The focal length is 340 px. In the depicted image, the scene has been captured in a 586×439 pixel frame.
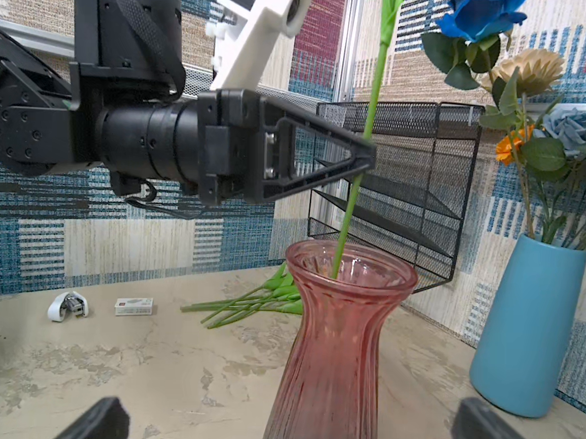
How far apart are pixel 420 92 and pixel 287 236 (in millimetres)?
465

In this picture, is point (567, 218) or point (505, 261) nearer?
point (567, 218)

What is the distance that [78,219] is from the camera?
26.51 inches

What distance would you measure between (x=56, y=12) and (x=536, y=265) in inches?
32.34

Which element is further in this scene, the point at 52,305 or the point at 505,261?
the point at 505,261

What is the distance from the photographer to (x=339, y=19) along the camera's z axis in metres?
0.888

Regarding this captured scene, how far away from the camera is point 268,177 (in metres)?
0.228

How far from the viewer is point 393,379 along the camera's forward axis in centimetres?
49.3

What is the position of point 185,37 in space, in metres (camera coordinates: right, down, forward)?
(-0.219, -0.348, 0.704)

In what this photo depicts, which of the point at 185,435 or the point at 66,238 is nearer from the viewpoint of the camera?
the point at 185,435

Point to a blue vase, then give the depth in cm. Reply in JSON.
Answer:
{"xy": [525, 325], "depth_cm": 43.2}

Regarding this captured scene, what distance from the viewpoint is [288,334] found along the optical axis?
573 millimetres

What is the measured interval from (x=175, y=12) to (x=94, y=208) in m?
0.541

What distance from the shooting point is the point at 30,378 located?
0.401 m

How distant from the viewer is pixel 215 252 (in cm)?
84.6

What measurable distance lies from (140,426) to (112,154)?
276 millimetres

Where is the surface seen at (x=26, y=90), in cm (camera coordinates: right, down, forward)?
(-18.9, -8.6, 24.3)

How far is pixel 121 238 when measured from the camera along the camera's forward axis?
723 mm

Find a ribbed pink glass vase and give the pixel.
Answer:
[335,374]
